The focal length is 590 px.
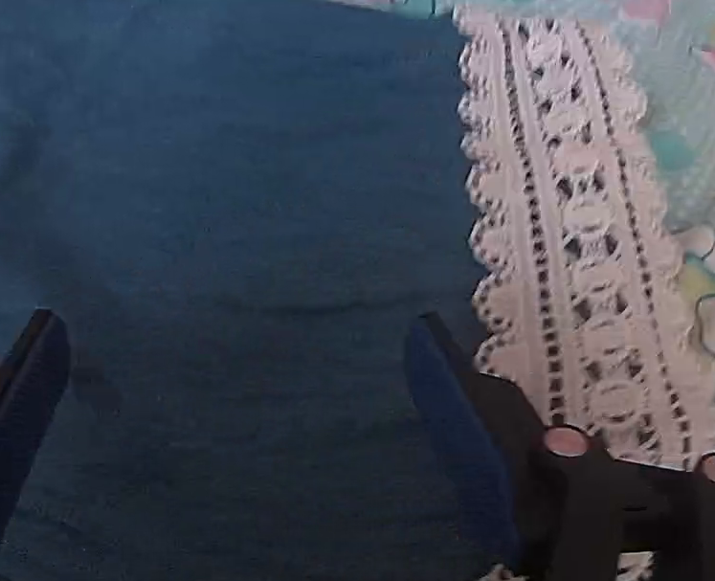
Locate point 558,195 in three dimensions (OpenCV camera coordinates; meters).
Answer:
(0.061, -0.026, 0.168)

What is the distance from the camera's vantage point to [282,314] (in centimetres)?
15.0

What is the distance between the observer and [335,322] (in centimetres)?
15.0

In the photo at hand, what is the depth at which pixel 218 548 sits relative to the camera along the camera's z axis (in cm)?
12.2

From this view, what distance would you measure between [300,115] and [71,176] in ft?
0.245

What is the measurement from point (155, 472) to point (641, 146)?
0.172 metres

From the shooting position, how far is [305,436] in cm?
13.6

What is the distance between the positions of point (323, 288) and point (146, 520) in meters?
0.073

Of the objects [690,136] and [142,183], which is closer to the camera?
[142,183]

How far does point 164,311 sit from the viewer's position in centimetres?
14.5

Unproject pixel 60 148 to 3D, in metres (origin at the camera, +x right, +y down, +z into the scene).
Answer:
(-0.091, -0.042, 0.161)

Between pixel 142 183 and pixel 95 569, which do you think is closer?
pixel 95 569

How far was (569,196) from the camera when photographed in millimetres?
167

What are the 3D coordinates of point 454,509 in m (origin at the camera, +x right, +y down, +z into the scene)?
(0.024, 0.052, 0.130)

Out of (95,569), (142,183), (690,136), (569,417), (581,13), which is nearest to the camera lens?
(95,569)

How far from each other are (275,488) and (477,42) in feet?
0.536

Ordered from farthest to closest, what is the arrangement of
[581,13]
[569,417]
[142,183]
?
[581,13] → [142,183] → [569,417]

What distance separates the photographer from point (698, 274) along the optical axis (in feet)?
0.560

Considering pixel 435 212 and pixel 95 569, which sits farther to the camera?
pixel 435 212

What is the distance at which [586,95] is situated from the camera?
183mm

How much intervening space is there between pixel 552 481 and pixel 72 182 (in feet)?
0.488

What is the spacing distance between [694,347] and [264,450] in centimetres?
12.6

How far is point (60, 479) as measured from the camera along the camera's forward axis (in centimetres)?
12.3
